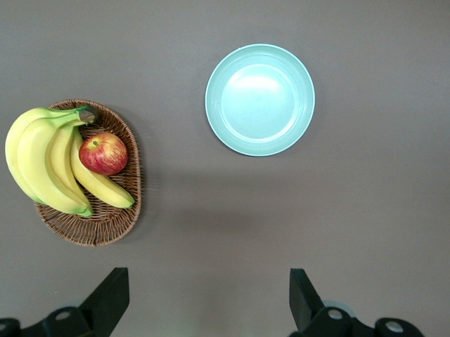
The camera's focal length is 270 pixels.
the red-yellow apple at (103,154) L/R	Left.
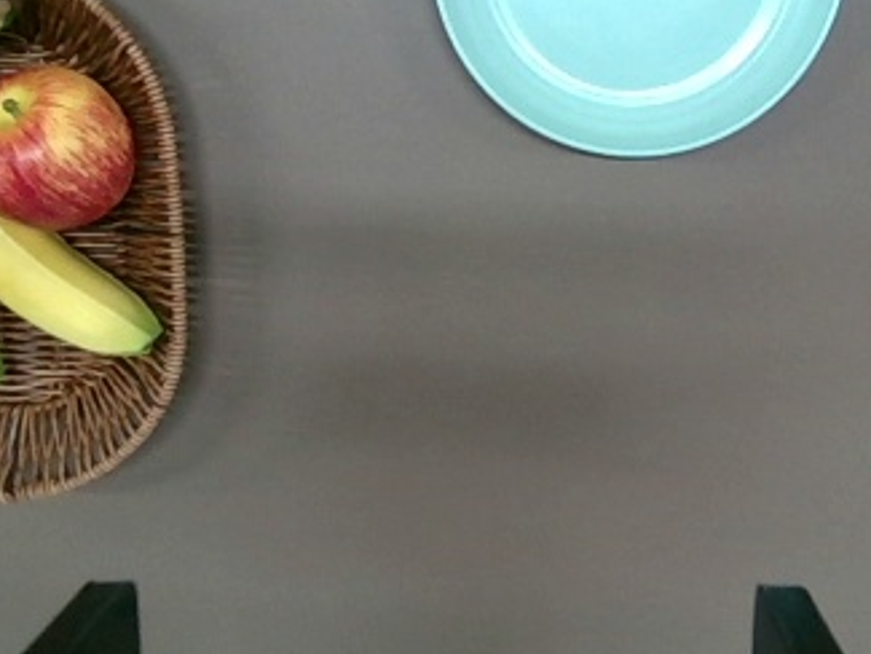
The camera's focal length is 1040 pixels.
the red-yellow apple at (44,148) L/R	Left.
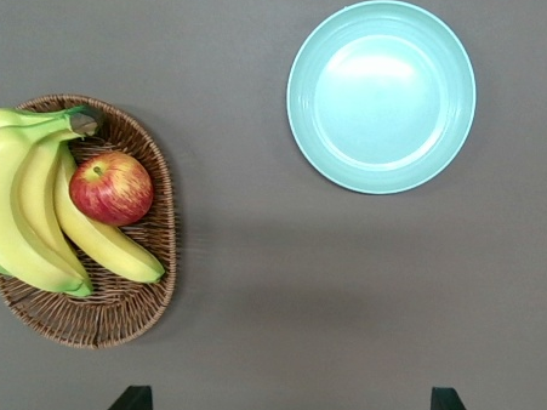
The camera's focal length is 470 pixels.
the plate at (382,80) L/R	Right.
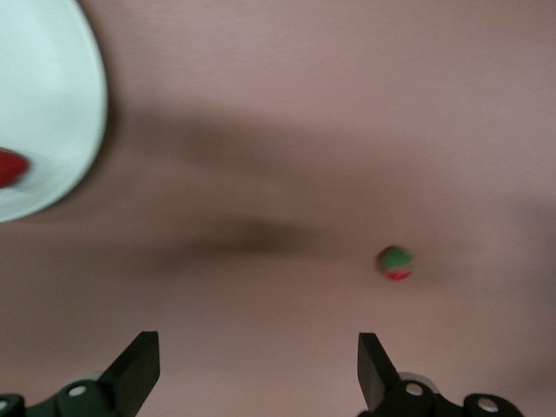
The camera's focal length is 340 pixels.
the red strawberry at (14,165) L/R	Left.
